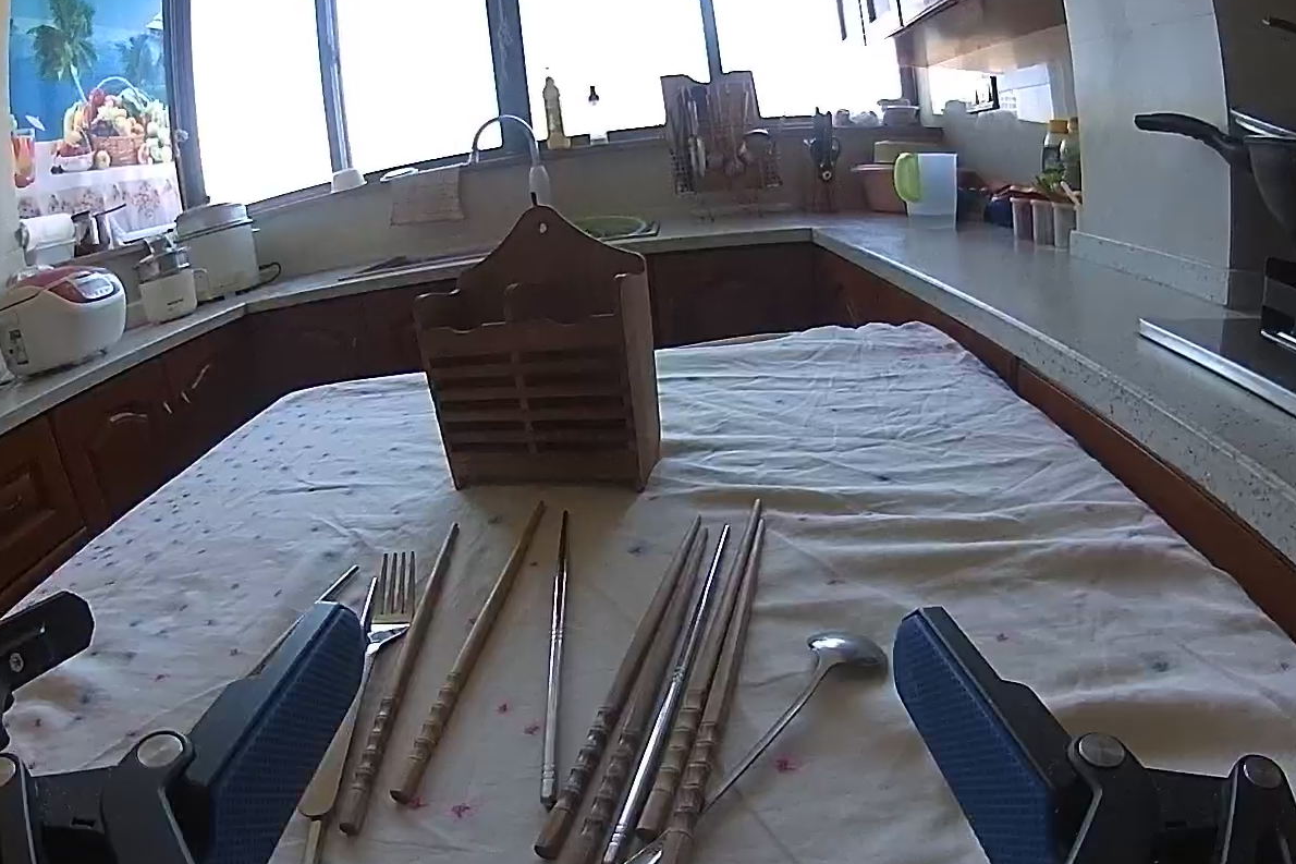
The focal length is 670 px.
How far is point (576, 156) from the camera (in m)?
1.88
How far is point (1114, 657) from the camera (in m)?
0.22
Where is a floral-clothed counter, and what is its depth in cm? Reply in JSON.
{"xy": [883, 457], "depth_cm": 43.1}
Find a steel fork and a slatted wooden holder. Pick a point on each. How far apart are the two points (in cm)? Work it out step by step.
Steel fork: pixel (390, 615), depth ≈ 32.6 cm
Slatted wooden holder: pixel (540, 386), depth ≈ 43.0 cm
Offset across the image ≈ 14.1 cm
Depth offset = 43.0 - 32.6 = 10.4 cm
Straight-line distance = sqrt(offset across the image^2 + depth offset^2) = sqrt(14.1^2 + 10.4^2) = 17.5 cm
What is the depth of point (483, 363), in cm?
43.3
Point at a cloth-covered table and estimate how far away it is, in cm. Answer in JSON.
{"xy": [938, 457], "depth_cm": 42.1}
